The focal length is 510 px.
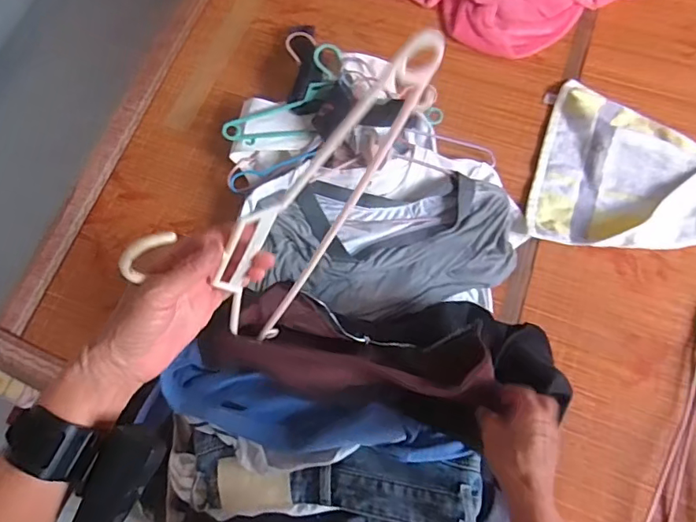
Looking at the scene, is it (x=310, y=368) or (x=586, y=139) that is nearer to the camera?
(x=310, y=368)

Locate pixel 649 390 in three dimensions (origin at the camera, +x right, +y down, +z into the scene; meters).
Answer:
(0.416, 0.179, 0.783)

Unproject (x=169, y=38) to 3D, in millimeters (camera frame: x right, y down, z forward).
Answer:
(-344, -425, 910)

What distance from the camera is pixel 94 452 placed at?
31.9 cm

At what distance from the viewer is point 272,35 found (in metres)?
0.92

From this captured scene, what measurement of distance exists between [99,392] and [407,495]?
370 millimetres

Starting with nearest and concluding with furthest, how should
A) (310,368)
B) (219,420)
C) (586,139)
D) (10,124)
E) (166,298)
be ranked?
1. (166,298)
2. (310,368)
3. (219,420)
4. (586,139)
5. (10,124)

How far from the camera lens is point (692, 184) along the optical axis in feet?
2.77

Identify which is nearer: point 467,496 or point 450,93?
point 467,496

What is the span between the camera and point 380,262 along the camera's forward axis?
77.2cm

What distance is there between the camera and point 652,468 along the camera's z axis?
741 millimetres

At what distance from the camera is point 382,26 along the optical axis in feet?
3.11

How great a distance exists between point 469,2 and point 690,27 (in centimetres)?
41.4

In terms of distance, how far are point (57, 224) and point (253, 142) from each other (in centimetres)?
35.9

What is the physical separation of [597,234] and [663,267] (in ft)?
0.35

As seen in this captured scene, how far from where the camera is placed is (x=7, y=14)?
148.7 cm

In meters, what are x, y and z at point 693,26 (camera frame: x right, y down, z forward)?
(0.632, -0.440, 0.993)

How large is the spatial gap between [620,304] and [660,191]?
19.4 centimetres

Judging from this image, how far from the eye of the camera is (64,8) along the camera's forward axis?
63.46 inches

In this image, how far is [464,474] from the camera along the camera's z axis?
0.57 metres

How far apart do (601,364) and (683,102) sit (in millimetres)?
508

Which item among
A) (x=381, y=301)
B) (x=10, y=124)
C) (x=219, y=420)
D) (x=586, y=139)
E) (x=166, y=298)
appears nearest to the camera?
(x=166, y=298)

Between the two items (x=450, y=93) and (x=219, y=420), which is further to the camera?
(x=450, y=93)
